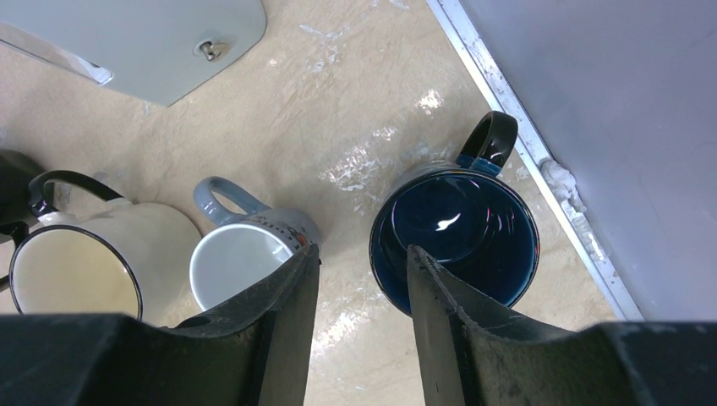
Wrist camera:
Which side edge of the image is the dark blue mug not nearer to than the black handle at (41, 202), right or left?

left

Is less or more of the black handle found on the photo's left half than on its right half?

more

